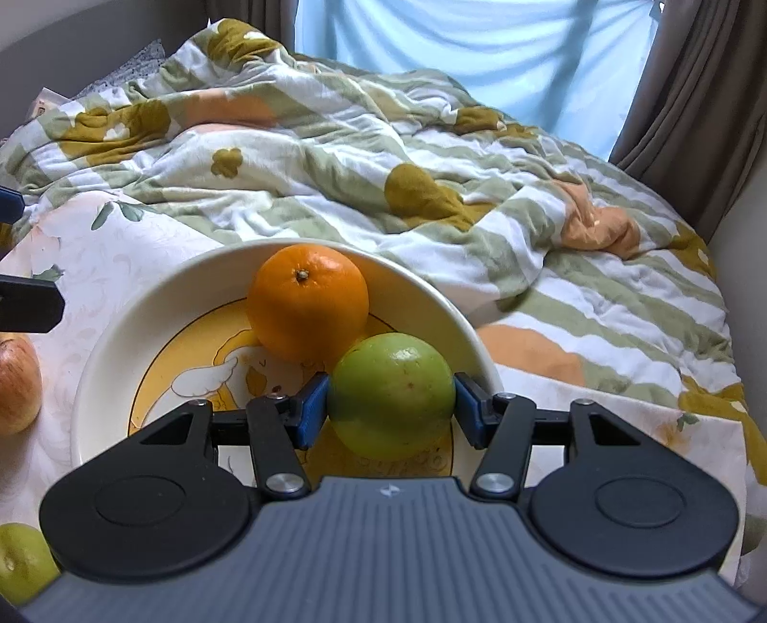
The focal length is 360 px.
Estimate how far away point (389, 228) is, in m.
0.541
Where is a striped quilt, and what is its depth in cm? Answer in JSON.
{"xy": [581, 282], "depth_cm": 54.3}
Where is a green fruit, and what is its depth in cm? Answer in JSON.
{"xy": [392, 390], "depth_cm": 11.2}
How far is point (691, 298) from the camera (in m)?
0.519
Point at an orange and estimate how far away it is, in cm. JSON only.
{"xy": [307, 304], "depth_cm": 14.9}
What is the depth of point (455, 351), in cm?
16.6
